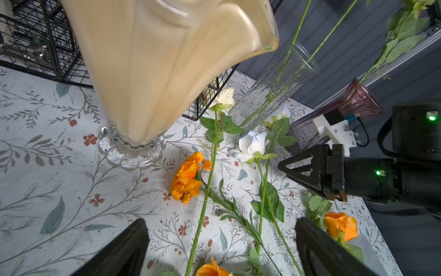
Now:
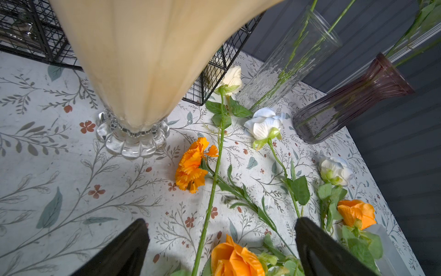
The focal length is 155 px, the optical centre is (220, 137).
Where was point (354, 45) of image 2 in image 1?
[337, 68]
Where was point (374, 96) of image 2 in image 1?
[351, 115]
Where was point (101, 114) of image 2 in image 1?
[104, 128]
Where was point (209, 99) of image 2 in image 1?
[203, 115]
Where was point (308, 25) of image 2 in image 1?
[290, 55]
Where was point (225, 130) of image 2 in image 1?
[218, 144]
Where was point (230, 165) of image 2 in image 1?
[222, 177]
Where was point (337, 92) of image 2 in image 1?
[321, 109]
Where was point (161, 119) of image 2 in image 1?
[160, 134]
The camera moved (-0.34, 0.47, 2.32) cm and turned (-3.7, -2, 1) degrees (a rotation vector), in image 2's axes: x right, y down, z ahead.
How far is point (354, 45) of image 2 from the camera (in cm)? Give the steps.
Match in image 1: (337, 68)
Lens distortion: small, but non-square pixels can throw off triangulation
Estimated depth ≈ 54.5 cm
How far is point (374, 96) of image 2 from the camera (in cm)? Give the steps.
Match in image 1: (351, 115)
Lens distortion: small
With the camera's turn undone = (351, 115) rotated by (3.7, 2, -1) degrees = (362, 101)
Disparity in x = 362 − 374 = -12 px
Pixels from centre = 362 − 220 = 142 px
Depth = (focal length × move right − pixels from centre × move ahead) ÷ disparity = (155 × (-0.34) − 142 × 2.32) ÷ (-12) = (-52.7 − 329.44) ÷ (-12) = -382.14 ÷ (-12) = 31.8 cm
